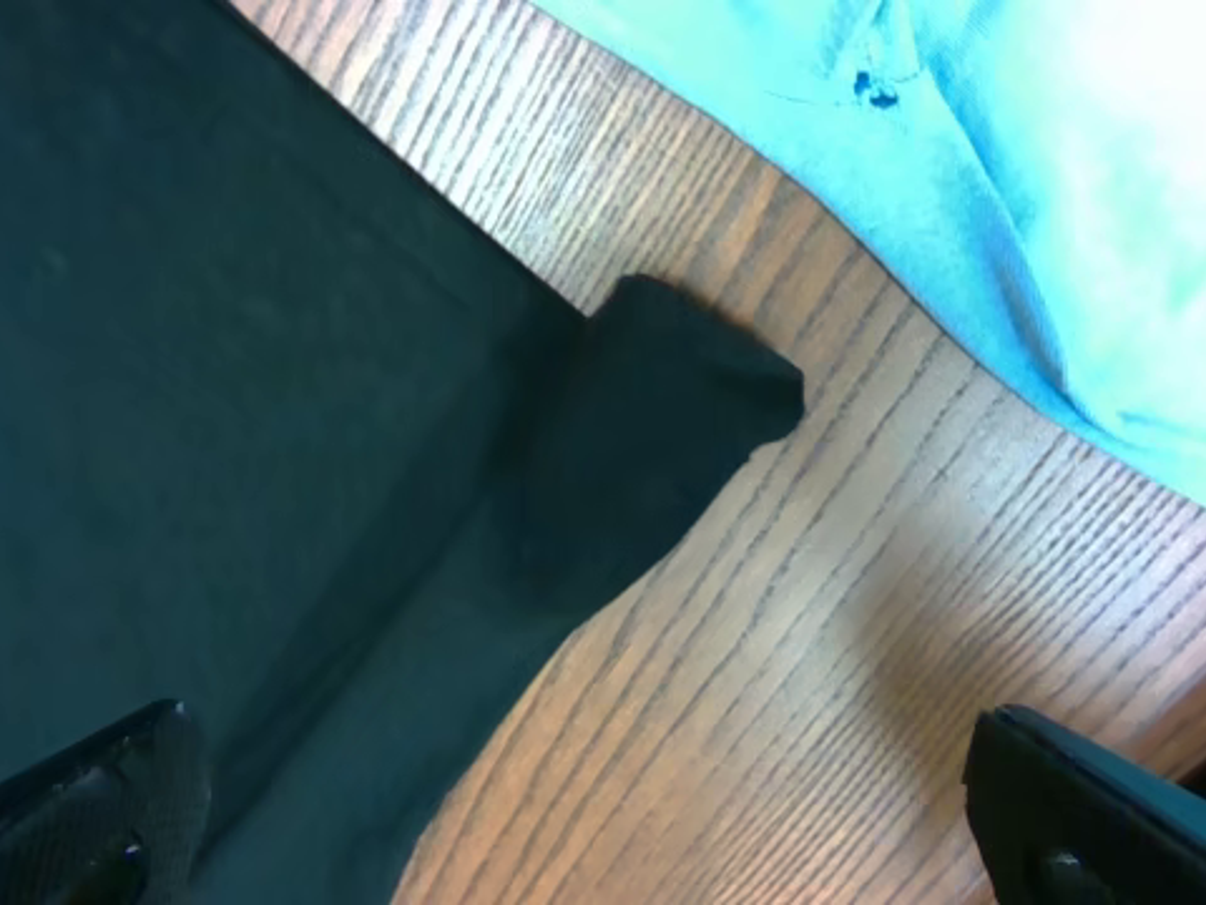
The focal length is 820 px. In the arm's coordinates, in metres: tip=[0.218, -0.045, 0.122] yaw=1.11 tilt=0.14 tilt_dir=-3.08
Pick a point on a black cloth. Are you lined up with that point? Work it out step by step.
Black cloth: at (232, 461)
Where the gripper would land: (623, 434)
Gap right in the picture ≈ -0.113 m
Gap up in the picture ≈ -0.013 m
Picture right, in the arm's axes = (cos(yaw), sin(yaw)) = (cos(1.11), sin(1.11)) = (0.445, 0.896)
Picture up, in the arm's axes = (-sin(yaw), cos(yaw)) = (-0.896, 0.445)
Move = gap right * picture right + gap up * picture up = -0.113 * (0.445, 0.896) + (-0.013) * (-0.896, 0.445) = (-0.039, -0.107) m
Target = tip + move = (0.218, -0.045) + (-0.039, -0.107) = (0.179, -0.152) m
Length of the move = sqrt((-0.039)^2 + (-0.107)^2) = 0.114 m
Lined up (within 0.02 m)? 0.114 >= 0.02, so no
